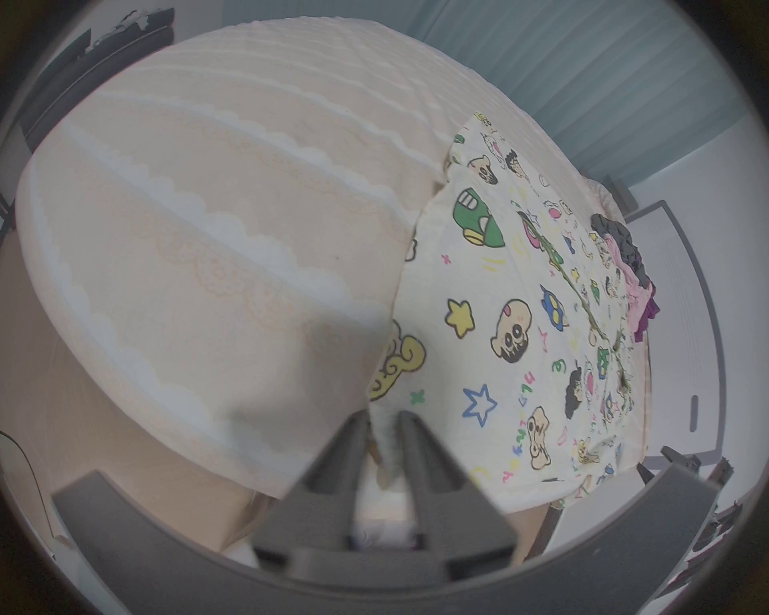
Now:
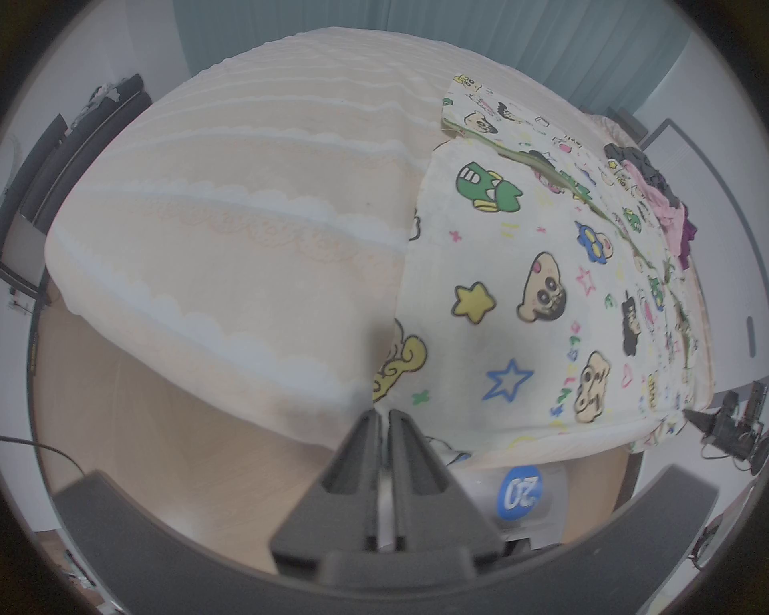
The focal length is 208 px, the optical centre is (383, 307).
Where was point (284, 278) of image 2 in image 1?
[225, 339]
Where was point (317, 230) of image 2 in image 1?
[270, 285]
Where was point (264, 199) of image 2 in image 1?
[220, 225]
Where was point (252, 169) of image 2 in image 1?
[219, 178]
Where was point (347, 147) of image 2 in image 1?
[332, 176]
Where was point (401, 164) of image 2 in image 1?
[386, 213]
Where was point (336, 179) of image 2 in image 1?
[307, 218]
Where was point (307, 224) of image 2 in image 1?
[261, 274]
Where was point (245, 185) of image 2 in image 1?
[206, 198]
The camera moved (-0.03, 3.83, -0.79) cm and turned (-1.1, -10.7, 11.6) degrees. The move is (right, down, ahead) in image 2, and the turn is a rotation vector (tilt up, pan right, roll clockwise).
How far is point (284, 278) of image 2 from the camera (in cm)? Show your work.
In image 1: (225, 339)
Lens distortion: too large to triangulate
Depth ≈ 9.4 cm
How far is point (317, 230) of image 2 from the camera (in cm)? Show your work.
In image 1: (270, 285)
Lens distortion: too large to triangulate
Depth ≈ 10.5 cm
